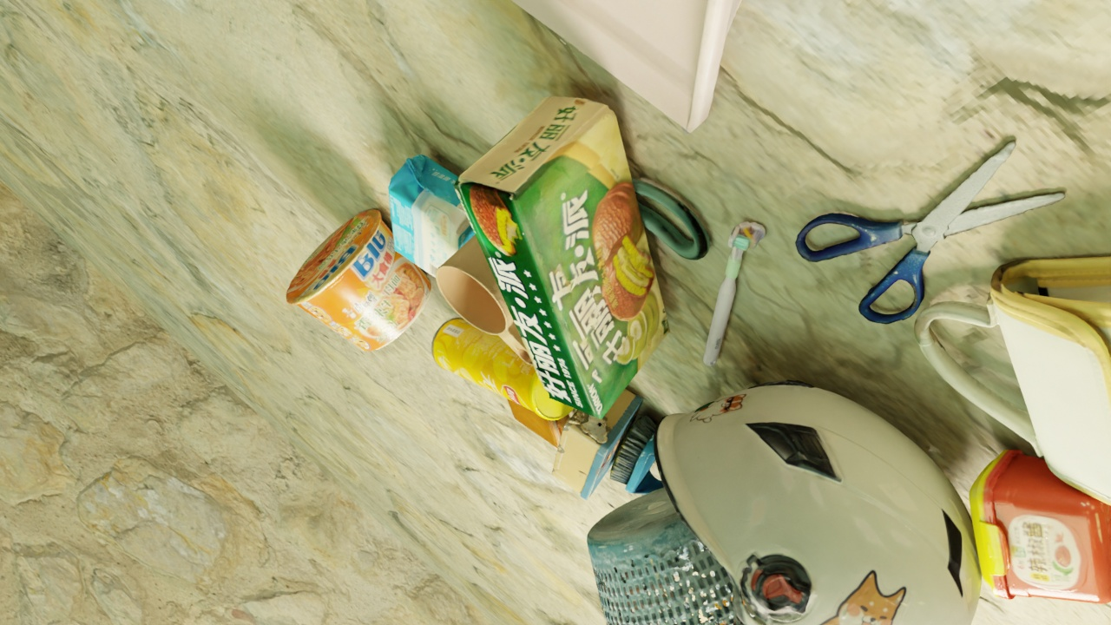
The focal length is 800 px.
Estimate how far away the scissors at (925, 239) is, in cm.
49.9
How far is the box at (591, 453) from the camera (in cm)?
92.4
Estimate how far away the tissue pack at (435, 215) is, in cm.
80.8
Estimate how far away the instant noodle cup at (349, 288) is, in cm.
95.7
